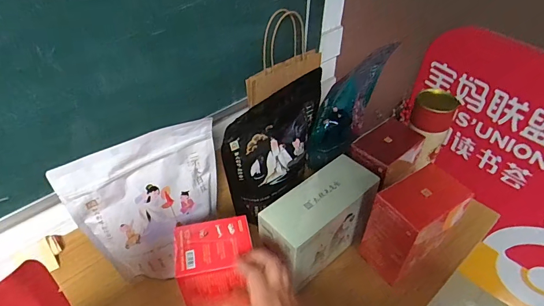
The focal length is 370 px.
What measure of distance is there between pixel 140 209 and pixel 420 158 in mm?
543

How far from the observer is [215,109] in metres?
0.81

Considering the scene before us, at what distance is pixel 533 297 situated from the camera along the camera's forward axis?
4.787 feet

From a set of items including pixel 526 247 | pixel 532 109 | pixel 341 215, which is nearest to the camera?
pixel 341 215

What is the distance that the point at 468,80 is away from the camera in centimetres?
137.5

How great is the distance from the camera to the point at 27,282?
0.562 ft

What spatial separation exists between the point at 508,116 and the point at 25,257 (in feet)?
4.85

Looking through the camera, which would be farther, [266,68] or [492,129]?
[492,129]

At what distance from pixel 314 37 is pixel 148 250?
2.041ft

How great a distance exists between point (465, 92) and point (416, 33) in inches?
12.04

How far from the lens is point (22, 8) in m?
0.48

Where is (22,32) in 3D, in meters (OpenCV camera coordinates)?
(-0.331, -0.161, 0.491)

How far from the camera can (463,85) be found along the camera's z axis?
4.540 ft

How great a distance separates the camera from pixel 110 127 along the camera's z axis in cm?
65.5

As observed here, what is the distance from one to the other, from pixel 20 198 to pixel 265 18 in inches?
22.19

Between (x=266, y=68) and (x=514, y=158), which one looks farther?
(x=514, y=158)

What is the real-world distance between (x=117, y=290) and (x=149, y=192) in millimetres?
199

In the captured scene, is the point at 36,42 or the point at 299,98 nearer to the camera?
the point at 36,42

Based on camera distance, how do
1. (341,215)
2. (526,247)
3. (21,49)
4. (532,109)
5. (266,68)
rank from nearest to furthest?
(21,49), (341,215), (266,68), (532,109), (526,247)

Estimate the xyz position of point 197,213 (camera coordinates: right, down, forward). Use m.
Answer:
(-0.128, 0.103, 0.632)

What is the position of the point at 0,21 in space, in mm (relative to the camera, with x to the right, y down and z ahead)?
(-344, -167, 468)

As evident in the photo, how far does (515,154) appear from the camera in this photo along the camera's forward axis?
4.354ft

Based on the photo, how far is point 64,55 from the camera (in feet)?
1.78
